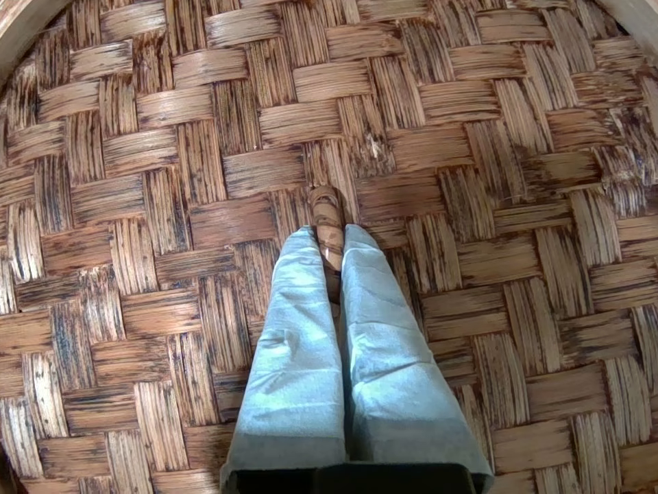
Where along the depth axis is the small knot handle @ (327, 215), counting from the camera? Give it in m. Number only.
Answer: 0.135
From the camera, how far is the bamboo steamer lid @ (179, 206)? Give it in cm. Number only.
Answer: 14.0
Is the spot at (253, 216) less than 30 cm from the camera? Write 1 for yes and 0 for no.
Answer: 1
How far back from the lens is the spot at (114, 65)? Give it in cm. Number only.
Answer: 14.2
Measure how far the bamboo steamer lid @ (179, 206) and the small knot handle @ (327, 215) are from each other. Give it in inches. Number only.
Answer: 1.9
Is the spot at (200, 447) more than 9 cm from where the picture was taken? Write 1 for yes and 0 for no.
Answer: 1
